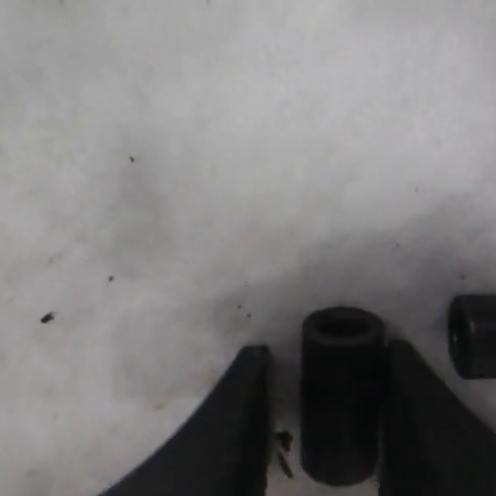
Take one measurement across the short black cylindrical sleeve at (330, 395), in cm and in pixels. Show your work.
Real span ~ 1.8 cm
Endpoints: (299, 394), (383, 397)
Span in pixels = sqrt((383 - 299)**2 + (397 - 394)**2) = 84 px
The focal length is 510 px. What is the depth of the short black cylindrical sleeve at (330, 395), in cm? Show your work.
Depth = focal length * real span / span in pixels = 510 * 1.8 / 84 = 10.9 cm
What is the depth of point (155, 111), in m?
0.10
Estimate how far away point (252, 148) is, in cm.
10.4
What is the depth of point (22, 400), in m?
0.12
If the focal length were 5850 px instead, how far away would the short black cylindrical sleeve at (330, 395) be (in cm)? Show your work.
Depth = focal length * real span / span in pixels = 5850 * 1.8 / 84 = 125.4 cm
